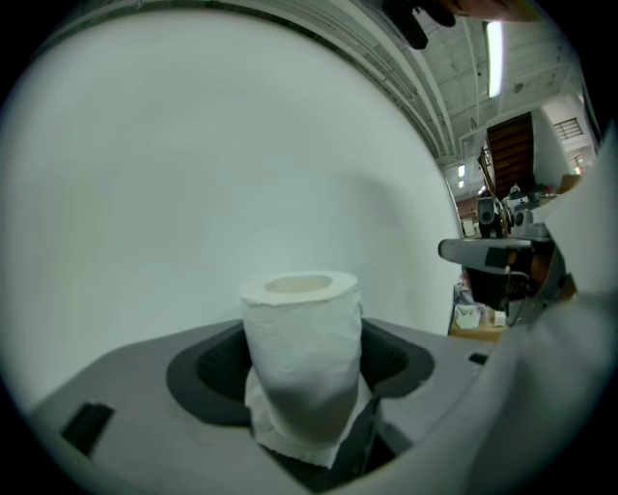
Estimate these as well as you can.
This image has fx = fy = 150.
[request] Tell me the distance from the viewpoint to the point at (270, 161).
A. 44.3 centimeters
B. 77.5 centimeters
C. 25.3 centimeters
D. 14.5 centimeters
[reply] D.
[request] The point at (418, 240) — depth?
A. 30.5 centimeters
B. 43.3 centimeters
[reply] A.
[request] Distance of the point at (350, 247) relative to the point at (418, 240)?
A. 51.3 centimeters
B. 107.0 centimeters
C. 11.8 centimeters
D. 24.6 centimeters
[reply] D.
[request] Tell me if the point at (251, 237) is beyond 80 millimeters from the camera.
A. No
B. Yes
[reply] B.
